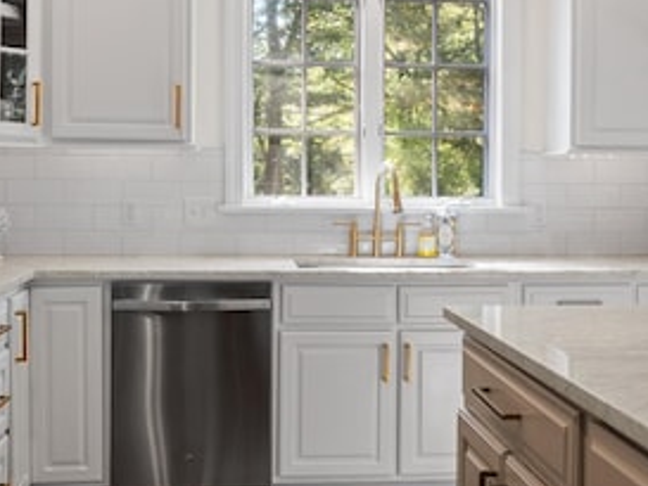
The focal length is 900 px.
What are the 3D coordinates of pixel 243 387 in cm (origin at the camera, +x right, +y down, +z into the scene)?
(-30, 53, 333)

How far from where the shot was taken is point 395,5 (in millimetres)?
4049

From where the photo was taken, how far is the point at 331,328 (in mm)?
3365

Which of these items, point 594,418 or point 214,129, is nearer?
point 594,418

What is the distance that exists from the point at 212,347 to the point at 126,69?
3.73 ft

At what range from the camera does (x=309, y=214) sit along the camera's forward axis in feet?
12.8

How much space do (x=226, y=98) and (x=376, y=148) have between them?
709 millimetres

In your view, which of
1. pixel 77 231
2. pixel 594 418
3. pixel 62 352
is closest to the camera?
pixel 594 418

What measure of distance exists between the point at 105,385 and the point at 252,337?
559 mm

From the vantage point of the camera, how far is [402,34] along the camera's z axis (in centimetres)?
406

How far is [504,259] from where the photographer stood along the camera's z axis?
3865 mm

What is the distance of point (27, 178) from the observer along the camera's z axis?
3.78m

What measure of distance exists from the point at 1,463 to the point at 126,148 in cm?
128

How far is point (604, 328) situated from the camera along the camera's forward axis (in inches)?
69.8

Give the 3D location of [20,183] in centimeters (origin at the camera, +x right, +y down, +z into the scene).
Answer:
(-129, -25, 378)

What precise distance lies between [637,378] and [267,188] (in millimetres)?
2830

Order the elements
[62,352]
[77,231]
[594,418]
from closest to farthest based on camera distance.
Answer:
[594,418] < [62,352] < [77,231]

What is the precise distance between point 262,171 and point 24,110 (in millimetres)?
1089

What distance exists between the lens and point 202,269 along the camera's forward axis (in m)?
3.32

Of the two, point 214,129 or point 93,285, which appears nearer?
point 93,285

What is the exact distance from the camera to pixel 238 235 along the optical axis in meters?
3.91

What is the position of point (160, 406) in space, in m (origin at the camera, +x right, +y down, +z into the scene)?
(-0.60, 0.60, 3.31)

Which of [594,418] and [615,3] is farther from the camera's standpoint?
[615,3]
